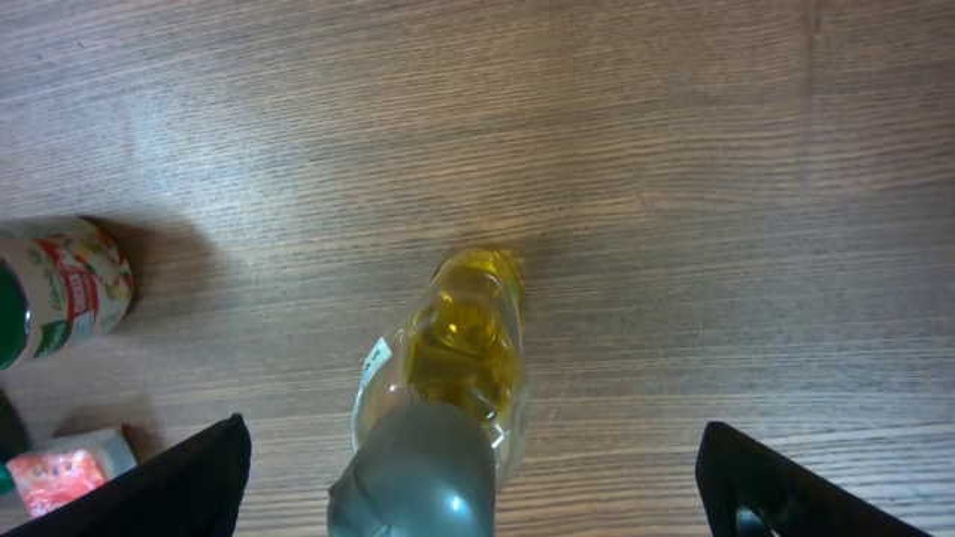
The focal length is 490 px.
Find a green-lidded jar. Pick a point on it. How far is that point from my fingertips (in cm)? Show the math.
Where the fingertips would meet: pixel (471, 445), depth ≈ 9.5 cm
Green-lidded jar: pixel (64, 266), depth ≈ 21.6 cm
Ahead = object depth − fingertip depth = 21.6 − 9.5 = 12.1 cm
Right of the fingertips ≈ -18.4 cm
Down from the fingertips ≈ -3.6 cm
Straight-line distance = √(ahead² + right² + down²) = √(12.1² + (-18.4)² + (-3.6)²) = 22.3 cm
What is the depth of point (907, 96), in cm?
21.0
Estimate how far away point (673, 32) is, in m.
0.214
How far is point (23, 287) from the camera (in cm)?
19.7
